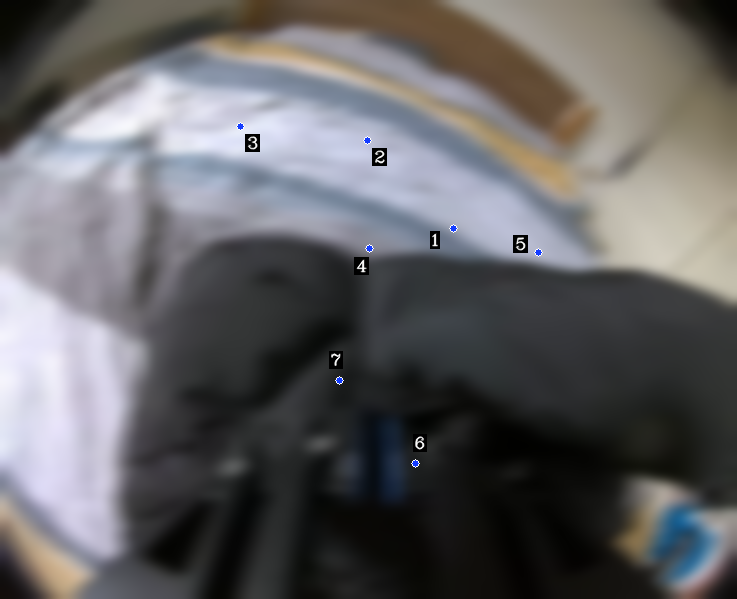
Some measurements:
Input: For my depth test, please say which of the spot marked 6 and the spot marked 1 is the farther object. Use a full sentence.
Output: Given the spot marked 6 and the spot marked 1, the farther one from the lens is the spot marked 1.
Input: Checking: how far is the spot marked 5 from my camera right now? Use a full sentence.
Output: Along the camera's viewing axis, the spot marked 5 is 499 mm out.
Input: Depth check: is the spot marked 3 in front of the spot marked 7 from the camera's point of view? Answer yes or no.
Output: No
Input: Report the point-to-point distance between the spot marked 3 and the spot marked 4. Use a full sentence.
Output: Between the spot marked 3 and the spot marked 4, the distance is 314 mm.
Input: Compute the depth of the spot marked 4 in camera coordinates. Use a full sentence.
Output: Along the camera's viewing axis, the spot marked 4 is 305 mm out.
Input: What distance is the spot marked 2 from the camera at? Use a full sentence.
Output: The camera is separated from the spot marked 2 by 454 mm.
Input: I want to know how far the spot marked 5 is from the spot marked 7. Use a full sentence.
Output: The straight-line distance between the spot marked 5 and the spot marked 7 is 535 mm.
